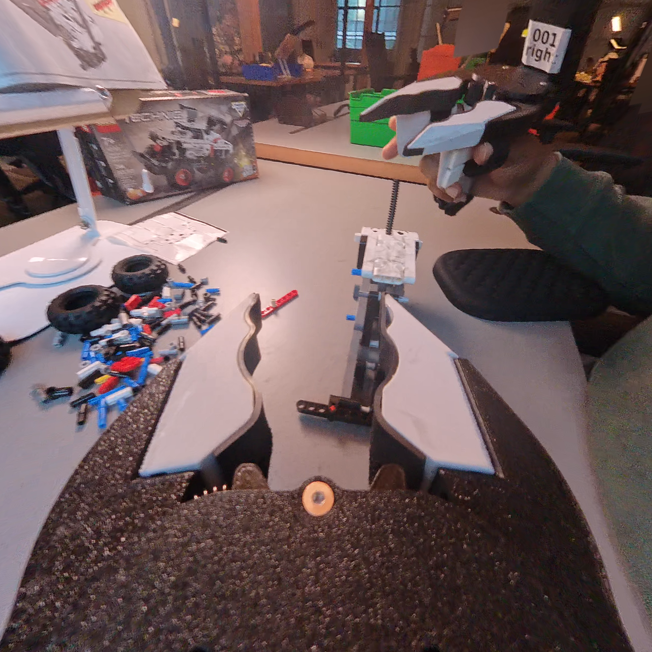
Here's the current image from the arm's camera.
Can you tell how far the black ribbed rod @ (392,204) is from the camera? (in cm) 29.3 centimetres
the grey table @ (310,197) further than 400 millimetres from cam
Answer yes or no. yes
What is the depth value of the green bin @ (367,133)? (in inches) 27.0 inches
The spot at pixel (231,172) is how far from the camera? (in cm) 55.9 centimetres
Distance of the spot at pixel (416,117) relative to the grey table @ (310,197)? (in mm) 300 millimetres
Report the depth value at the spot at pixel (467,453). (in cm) 6.4 centimetres
